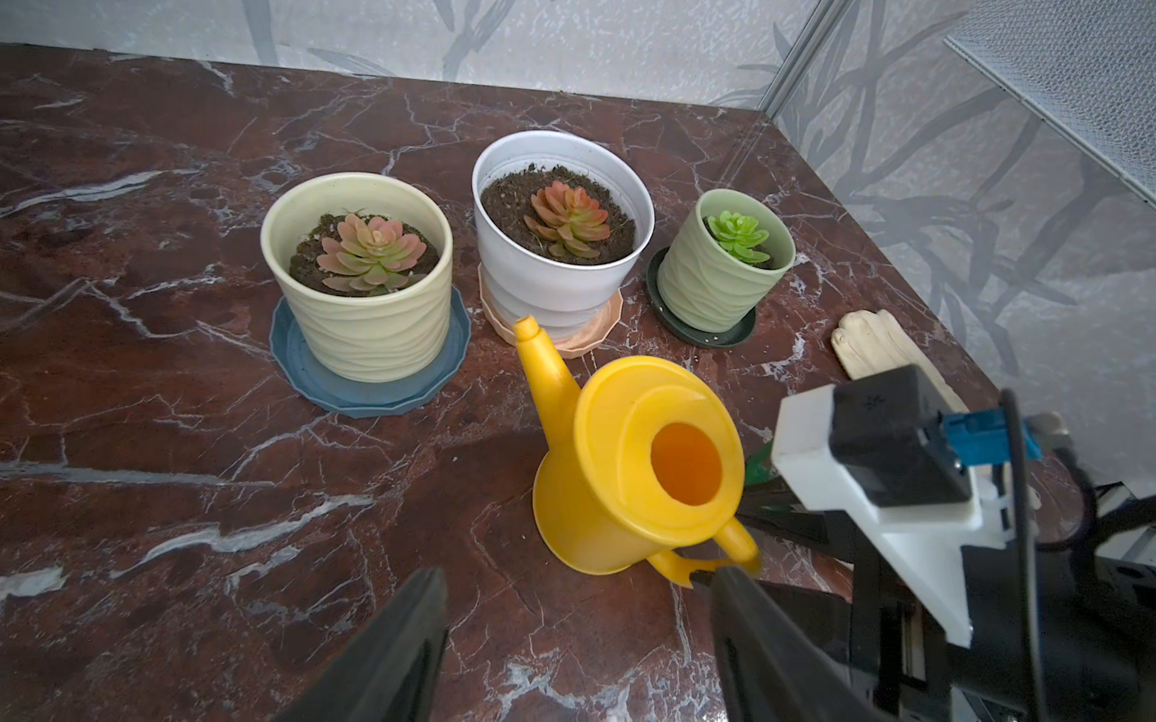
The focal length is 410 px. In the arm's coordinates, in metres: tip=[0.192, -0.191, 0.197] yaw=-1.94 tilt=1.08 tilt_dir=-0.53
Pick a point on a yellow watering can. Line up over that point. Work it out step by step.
Yellow watering can: at (626, 487)
Going straight down, the gripper lands at: (488, 623)
Gap right in the image ≈ 0.045 m
Gap up in the image ≈ 0.046 m
Image right, in the arm's axes = (cos(yaw), sin(yaw)) = (cos(-1.94), sin(-1.94)) = (-0.361, -0.933)
Image up, in the arm's axes = (-sin(yaw), cos(yaw)) = (0.933, -0.361)
Move = gap right * image right + gap up * image up = 0.045 * (-0.361, -0.933) + 0.046 * (0.933, -0.361) = (0.027, -0.059) m
New position = tip + move = (0.192, -0.191) + (0.027, -0.059) = (0.219, -0.250) m
Distance to move = sqrt(0.027^2 + (-0.059)^2) = 0.065 m
Lined up to begin with (within 0.02 m)? 0.065 >= 0.02, so no
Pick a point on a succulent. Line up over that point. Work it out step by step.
Succulent: at (739, 236)
Going straight down, the gripper lands at: (488, 623)
Gap right in the image ≈ 0.187 m
Gap up in the image ≈ 0.284 m
Image right, in the arm's axes = (cos(yaw), sin(yaw)) = (cos(-1.94), sin(-1.94)) = (-0.361, -0.933)
Image up, in the arm's axes = (-sin(yaw), cos(yaw)) = (0.933, -0.361)
Move = gap right * image right + gap up * image up = 0.187 * (-0.361, -0.933) + 0.284 * (0.933, -0.361) = (0.197, -0.277) m
New position = tip + move = (0.192, -0.191) + (0.197, -0.277) = (0.389, -0.468) m
Distance to move = sqrt(0.197^2 + (-0.277)^2) = 0.340 m
Lined up to begin with (within 0.02 m)? 0.340 >= 0.02, so no
